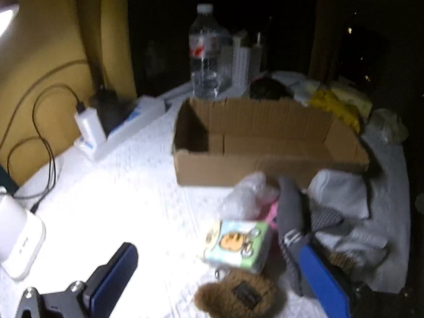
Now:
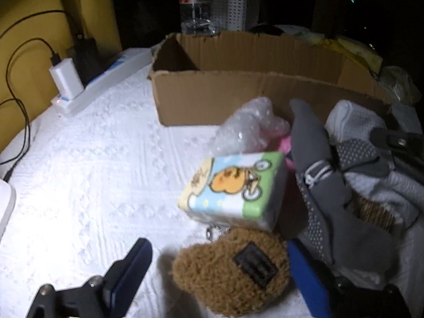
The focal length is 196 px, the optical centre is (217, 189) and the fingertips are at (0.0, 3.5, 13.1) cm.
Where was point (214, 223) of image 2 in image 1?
[220, 267]
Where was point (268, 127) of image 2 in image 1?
[261, 198]
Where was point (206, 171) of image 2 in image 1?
[216, 232]
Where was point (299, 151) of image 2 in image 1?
[281, 220]
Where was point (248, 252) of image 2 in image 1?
[242, 287]
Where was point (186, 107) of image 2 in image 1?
[199, 174]
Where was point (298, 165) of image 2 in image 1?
[280, 230]
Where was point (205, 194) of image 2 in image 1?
[216, 249]
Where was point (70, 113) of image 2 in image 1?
[94, 160]
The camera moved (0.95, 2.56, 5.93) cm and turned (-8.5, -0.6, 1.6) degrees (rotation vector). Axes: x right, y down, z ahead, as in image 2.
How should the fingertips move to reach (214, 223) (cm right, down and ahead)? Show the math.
In image 1: (220, 267)
Lens distortion: too large to triangulate
Depth by eye: about 13.0 cm
Right of the camera = (x - centre x) * depth / focal length = (214 - 217) * 13.0 / 196 = -0.2 cm
Down from the camera = (y - centre y) * depth / focal length = (223 - 189) * 13.0 / 196 = 2.3 cm
From the fingertips = (right, down, depth) - fingertips = (-0.2, 2.3, 13.0) - (0.0, 3.5, 13.1) = (-0.2, -1.2, -0.1) cm
Would the fingertips close on that exact spot? maybe
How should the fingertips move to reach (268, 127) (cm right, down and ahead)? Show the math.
In image 1: (261, 198)
Lens distortion: too large to triangulate
Depth by eye: about 14.5 cm
Right of the camera: about 4.0 cm
Down from the camera: about -4.9 cm
From the fingertips = (right, down, depth) - fingertips = (4.0, -4.9, 14.5) - (0.0, 3.5, 13.1) = (4.0, -8.4, 1.4) cm
Would the fingertips close on that exact spot? no
